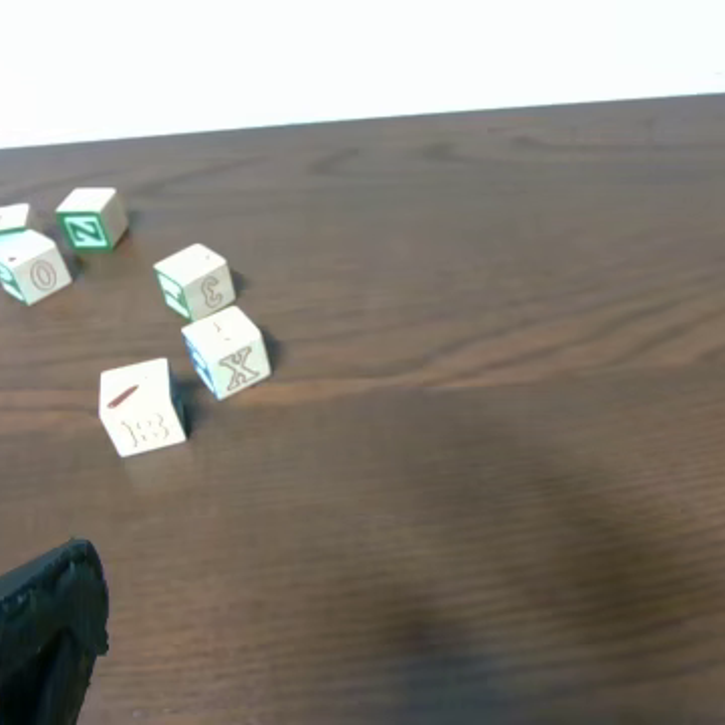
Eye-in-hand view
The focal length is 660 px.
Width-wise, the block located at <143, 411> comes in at 32 mm.
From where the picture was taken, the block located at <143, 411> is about 289 mm away.
